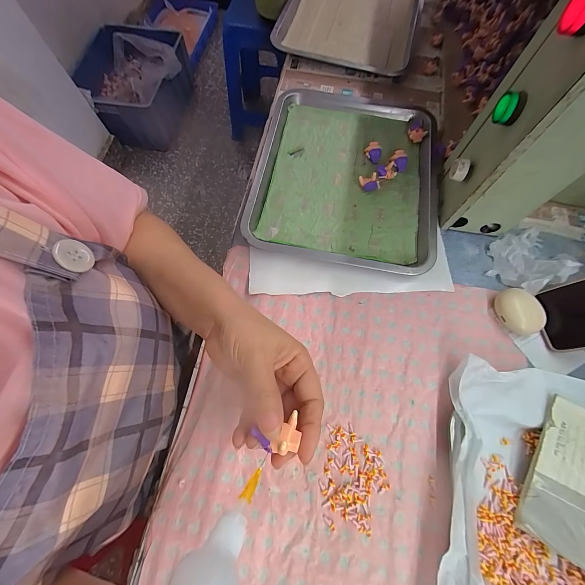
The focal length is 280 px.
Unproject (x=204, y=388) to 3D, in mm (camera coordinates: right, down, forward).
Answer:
(-103, 112, 326)

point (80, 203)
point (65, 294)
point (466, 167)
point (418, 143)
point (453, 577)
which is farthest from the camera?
point (418, 143)

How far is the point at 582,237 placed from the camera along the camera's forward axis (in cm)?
42.4

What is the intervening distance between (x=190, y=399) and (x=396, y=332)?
0.264 m

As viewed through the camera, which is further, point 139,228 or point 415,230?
point 415,230

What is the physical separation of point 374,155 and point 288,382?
1.317 ft

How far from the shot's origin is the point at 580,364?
0.346 metres

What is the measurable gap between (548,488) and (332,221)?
1.258ft

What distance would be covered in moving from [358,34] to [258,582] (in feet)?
3.249

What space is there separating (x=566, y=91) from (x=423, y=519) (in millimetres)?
417

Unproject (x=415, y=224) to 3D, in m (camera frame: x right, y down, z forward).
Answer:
(0.182, -0.101, 0.411)

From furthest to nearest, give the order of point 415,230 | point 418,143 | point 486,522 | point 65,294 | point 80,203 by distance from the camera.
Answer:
point 418,143
point 415,230
point 486,522
point 80,203
point 65,294

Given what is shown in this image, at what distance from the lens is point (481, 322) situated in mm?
363

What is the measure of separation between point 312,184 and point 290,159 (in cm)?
6.1

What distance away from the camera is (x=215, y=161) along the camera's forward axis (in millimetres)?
1471

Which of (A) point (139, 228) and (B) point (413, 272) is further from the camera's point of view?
(B) point (413, 272)

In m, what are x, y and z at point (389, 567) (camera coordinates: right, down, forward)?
(0.094, 0.265, 0.268)

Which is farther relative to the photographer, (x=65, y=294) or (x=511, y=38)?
(x=511, y=38)

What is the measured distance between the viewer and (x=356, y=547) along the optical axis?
273 mm

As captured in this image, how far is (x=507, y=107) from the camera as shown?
29.1 cm

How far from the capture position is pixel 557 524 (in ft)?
0.877

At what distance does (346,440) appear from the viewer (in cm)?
30.6

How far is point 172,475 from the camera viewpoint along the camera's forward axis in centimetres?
29.2
